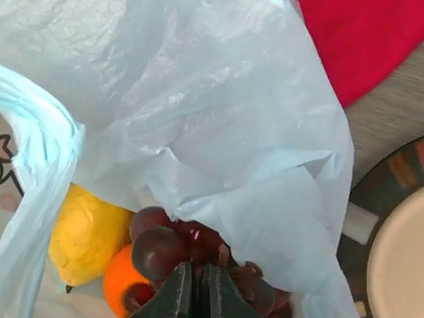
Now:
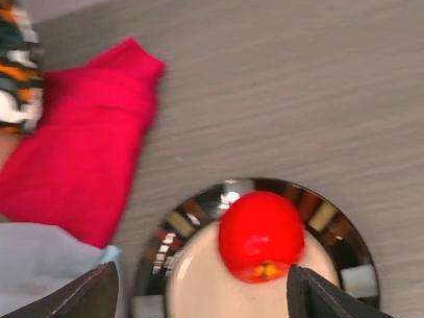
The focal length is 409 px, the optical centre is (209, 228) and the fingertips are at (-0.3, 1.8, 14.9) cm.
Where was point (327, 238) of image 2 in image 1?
out of view
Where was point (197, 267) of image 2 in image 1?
out of view
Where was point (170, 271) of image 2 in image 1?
[405, 198]
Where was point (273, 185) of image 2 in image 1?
out of view
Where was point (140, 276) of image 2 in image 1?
[368, 182]
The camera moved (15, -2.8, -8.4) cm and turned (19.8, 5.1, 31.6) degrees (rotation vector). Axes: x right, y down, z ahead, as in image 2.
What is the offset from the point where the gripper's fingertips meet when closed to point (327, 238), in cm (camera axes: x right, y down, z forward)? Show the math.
In image 1: out of view, so can't triangulate
Estimated depth ~ 36.6 cm
Right of the camera = (x - centre x) * depth / focal length = (327 - 209) * 36.6 / 409 = 10.6 cm
Down from the camera = (y - centre y) * depth / focal length = (238 - 228) * 36.6 / 409 = 0.9 cm
From the fingertips = (right, down, depth) - fingertips = (10.6, 0.9, 36.6) - (-0.3, 1.8, 14.9) = (10.9, -0.9, 21.7) cm
Between the fingers? no
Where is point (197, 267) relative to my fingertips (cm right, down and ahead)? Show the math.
In image 1: out of view, so can't triangulate
Estimated depth ~ 39.5 cm
Right of the camera = (x - centre x) * depth / focal length = (197 - 209) * 39.5 / 409 = -1.2 cm
Down from the camera = (y - centre y) * depth / focal length = (267 - 228) * 39.5 / 409 = 3.8 cm
From the fingertips = (right, down, depth) - fingertips = (-1.2, 3.8, 39.5) - (-0.3, 1.8, 14.9) = (-0.9, 2.0, 24.6) cm
Between the fingers? no
